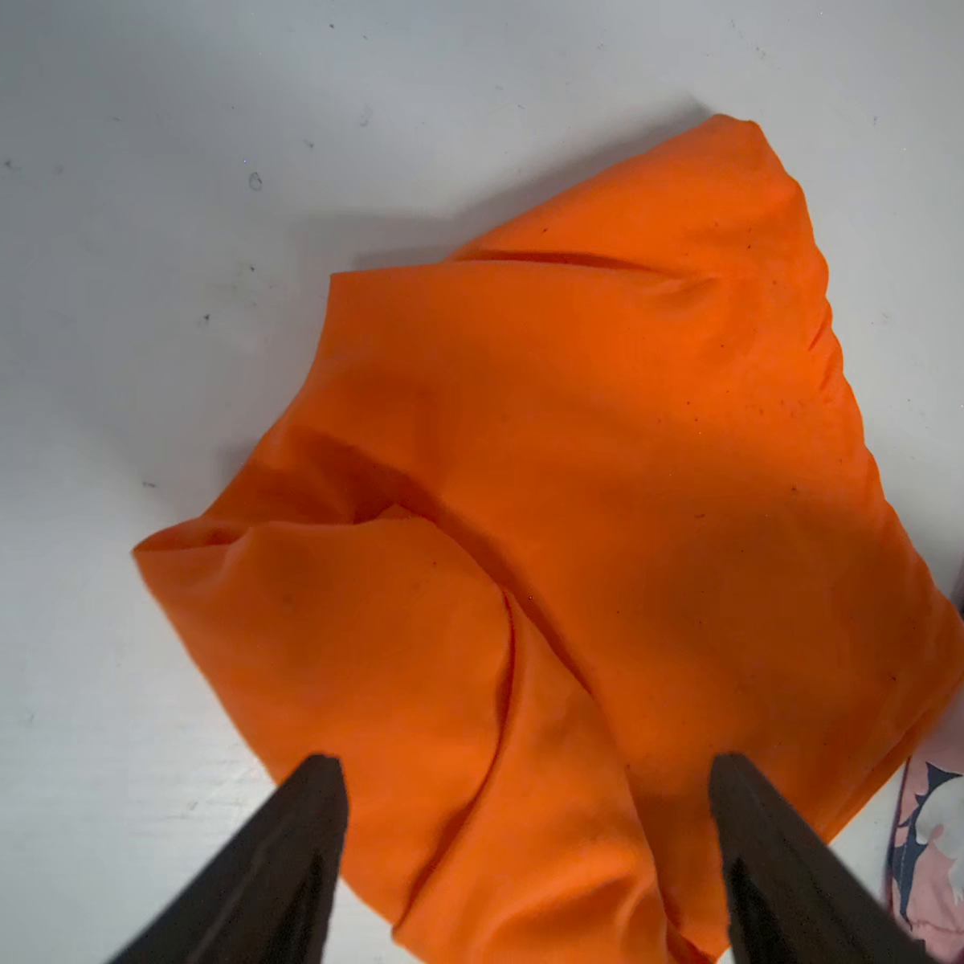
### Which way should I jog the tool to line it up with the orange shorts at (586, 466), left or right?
Right.

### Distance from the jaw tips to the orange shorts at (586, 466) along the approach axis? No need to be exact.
0.13 m.

